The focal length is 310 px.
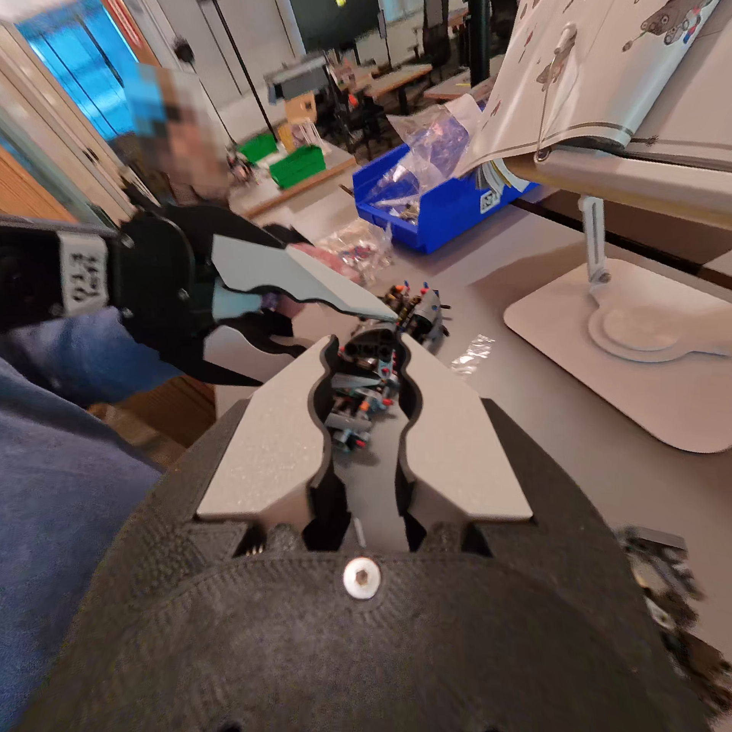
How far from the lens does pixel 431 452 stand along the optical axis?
76 millimetres

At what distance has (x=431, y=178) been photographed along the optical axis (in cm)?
46.3

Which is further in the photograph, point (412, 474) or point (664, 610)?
point (664, 610)

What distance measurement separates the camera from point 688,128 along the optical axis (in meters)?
0.182

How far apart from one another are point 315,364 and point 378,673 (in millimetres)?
82

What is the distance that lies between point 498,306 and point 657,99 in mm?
224

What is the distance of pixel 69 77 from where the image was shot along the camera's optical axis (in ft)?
13.144

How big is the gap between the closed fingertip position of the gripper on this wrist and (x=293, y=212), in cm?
157.8

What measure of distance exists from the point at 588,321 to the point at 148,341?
1.319 feet

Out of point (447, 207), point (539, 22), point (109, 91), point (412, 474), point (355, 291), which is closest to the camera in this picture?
point (412, 474)

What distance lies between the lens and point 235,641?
4.3cm

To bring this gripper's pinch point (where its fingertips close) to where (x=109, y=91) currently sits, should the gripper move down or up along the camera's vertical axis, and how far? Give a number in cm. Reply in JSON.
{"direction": "up", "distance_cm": 376.3}

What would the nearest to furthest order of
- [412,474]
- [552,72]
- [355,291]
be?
[412,474] → [355,291] → [552,72]

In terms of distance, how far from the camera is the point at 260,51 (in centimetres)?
494.1

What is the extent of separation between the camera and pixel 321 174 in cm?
169.2

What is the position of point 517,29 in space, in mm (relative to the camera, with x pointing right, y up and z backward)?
(164, 364, -332)

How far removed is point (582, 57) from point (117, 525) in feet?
1.491

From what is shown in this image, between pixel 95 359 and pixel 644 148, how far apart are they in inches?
17.91

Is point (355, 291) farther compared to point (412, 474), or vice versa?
point (355, 291)

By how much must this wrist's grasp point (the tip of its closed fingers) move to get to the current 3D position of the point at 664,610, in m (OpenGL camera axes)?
(0.187, -0.168, -0.041)

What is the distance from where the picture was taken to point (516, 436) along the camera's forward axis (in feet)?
0.267

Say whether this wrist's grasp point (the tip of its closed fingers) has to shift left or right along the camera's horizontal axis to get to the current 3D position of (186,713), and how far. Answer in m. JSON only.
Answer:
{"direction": "left", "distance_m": 0.022}

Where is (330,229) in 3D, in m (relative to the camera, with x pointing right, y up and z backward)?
(-0.094, 0.363, -0.816)

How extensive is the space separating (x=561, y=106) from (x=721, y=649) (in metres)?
0.368

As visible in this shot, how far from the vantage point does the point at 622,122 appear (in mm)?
196

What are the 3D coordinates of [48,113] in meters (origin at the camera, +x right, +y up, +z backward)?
(-3.549, 2.823, -3.438)

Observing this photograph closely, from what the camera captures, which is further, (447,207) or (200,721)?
(447,207)
